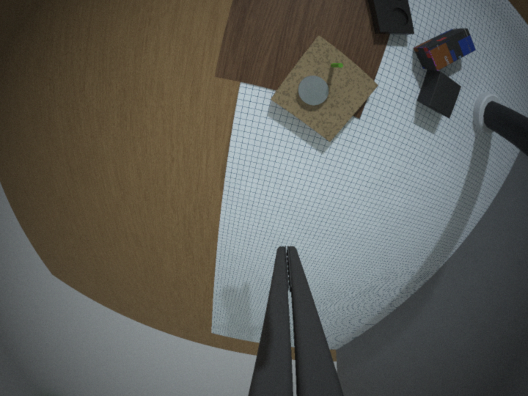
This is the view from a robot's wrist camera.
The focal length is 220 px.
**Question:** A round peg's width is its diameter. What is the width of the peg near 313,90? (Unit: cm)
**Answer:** 4.5

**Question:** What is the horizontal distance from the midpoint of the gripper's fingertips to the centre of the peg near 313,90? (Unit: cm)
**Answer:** 6.5

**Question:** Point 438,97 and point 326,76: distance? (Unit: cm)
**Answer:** 19.9

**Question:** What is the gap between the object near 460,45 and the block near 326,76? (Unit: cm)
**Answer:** 10.9

